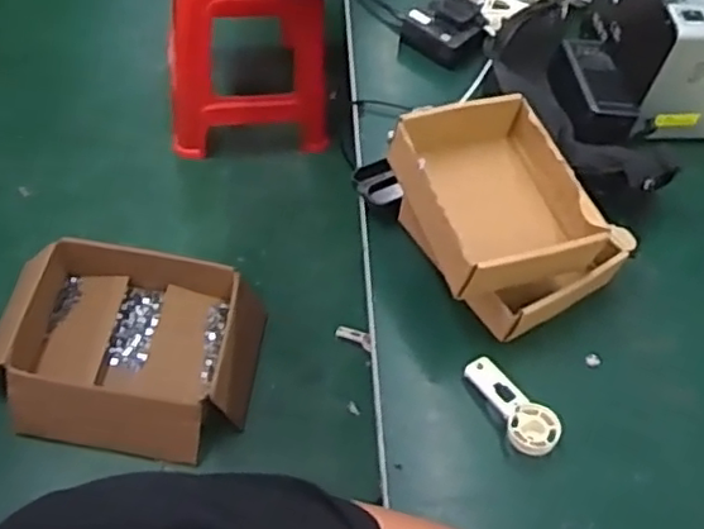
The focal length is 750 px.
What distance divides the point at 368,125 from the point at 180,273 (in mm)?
745

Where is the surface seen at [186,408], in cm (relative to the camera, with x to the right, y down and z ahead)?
(-28.1, 24.3, 125.2)

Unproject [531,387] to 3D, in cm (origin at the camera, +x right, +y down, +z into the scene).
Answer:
(15.2, 10.5, 64.6)

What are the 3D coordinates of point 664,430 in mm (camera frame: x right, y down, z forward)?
(263, 140, 646)

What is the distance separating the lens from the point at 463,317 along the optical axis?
689 millimetres

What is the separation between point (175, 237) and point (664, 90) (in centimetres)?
106.4

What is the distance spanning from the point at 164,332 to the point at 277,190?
0.408 metres

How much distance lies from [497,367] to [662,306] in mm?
186

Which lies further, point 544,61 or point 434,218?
point 544,61

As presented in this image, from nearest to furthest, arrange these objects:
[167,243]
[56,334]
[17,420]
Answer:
[17,420], [56,334], [167,243]

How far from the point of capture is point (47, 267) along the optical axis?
1.353 m

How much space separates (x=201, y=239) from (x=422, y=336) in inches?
38.81

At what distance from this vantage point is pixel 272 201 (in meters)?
1.624

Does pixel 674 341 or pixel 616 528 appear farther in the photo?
pixel 674 341

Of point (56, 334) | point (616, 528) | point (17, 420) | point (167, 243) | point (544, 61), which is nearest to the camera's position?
point (616, 528)

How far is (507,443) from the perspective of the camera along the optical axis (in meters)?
0.626

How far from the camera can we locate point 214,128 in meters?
1.616

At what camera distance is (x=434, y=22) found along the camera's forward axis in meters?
0.877

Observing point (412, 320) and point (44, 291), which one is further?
point (44, 291)

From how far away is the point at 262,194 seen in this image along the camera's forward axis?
163.6 cm

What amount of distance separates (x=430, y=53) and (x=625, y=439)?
0.485m

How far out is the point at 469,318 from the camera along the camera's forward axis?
2.262ft

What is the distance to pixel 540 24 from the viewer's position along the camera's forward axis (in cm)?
90.8
